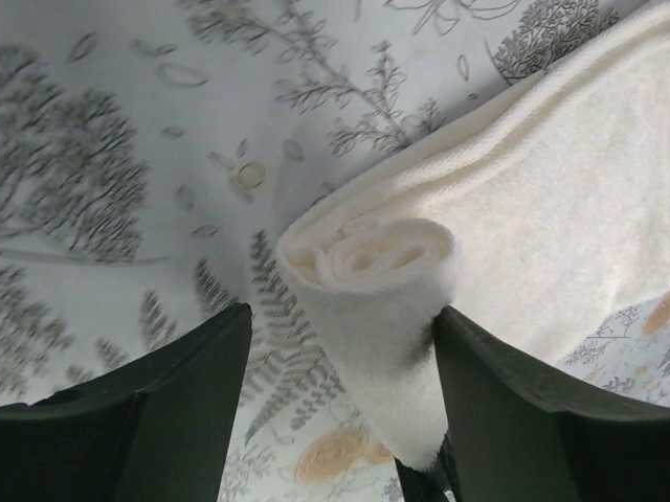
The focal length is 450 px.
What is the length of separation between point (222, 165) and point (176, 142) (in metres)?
0.01

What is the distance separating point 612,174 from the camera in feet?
0.64

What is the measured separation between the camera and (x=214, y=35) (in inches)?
4.25

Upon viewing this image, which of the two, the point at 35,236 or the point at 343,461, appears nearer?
the point at 35,236

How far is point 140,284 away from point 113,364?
30 millimetres

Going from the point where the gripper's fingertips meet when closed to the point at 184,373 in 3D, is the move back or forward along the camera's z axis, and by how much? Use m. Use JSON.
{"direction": "back", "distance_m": 0.056}

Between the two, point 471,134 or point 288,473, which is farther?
point 288,473

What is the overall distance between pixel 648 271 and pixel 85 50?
28.7 centimetres

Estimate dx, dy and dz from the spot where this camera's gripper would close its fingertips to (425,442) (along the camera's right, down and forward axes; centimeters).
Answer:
(3.4, 5.6, 3.0)

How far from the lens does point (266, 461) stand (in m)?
0.20

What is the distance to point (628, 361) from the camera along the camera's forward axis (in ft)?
1.18

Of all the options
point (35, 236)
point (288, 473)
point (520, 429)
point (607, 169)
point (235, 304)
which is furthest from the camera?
point (288, 473)

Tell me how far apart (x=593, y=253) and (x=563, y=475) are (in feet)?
0.62

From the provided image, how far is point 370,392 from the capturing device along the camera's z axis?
0.15 m

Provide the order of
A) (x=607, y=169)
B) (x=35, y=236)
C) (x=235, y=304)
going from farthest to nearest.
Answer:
(x=607, y=169)
(x=235, y=304)
(x=35, y=236)

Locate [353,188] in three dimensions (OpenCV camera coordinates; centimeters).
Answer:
(0.6, -2.0, 14.5)

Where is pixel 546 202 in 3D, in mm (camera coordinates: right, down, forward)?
(89, -20, 185)

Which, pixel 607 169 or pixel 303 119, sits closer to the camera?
pixel 303 119

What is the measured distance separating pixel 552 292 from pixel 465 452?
0.14 m

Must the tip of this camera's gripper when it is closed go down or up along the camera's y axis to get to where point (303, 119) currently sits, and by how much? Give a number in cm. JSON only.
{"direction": "up", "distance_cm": 5.8}

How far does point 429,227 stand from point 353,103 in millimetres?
45

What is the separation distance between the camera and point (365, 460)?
0.24 meters

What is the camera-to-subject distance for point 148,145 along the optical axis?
0.11m

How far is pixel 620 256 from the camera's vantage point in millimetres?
233

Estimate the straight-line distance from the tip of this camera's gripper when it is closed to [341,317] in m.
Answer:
0.01

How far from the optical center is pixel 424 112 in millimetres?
146

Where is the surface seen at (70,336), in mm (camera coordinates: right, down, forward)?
(-76, 24, 130)
